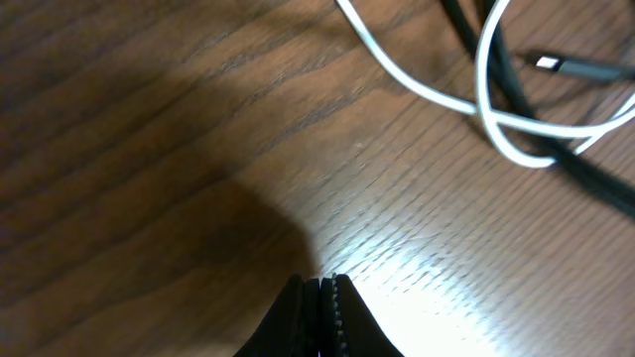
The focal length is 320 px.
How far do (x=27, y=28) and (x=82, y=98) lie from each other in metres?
0.022

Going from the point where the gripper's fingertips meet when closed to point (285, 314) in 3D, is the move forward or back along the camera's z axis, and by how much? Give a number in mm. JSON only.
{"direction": "back", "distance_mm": 26}

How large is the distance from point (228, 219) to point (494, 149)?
96 mm

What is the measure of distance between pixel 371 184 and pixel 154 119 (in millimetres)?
70

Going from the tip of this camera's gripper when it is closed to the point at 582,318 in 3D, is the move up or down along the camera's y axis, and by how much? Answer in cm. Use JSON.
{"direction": "down", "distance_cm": 2.3}

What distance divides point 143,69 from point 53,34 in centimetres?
2.4

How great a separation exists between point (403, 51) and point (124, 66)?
0.086 m

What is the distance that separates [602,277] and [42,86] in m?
0.207

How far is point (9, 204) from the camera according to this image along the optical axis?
8.9 centimetres

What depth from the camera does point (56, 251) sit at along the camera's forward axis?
0.300 ft

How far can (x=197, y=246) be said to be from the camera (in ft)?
0.325

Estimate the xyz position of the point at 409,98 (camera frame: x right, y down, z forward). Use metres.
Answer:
(0.030, -0.027, 0.109)

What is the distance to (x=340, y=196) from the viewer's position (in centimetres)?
10.7

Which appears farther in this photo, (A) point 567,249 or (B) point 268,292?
(A) point 567,249

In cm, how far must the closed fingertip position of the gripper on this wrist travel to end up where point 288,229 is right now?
2.2

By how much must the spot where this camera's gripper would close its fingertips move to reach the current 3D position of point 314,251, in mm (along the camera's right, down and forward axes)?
(-1, -10, 11)

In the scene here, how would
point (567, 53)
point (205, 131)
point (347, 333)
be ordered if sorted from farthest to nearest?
point (567, 53)
point (205, 131)
point (347, 333)

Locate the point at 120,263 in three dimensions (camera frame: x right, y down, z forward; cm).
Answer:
(-5.9, 2.5, 9.5)

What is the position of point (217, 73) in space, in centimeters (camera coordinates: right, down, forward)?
(-3.1, -3.2, 9.7)

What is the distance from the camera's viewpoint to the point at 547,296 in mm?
125

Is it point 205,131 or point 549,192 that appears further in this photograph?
point 549,192

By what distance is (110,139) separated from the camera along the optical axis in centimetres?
9.2

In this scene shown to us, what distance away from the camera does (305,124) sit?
10.3cm

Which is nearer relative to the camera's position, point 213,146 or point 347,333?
point 347,333

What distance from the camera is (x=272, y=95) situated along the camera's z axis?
0.100 m

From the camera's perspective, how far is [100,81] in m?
0.091

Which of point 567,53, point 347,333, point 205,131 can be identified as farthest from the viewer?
point 567,53
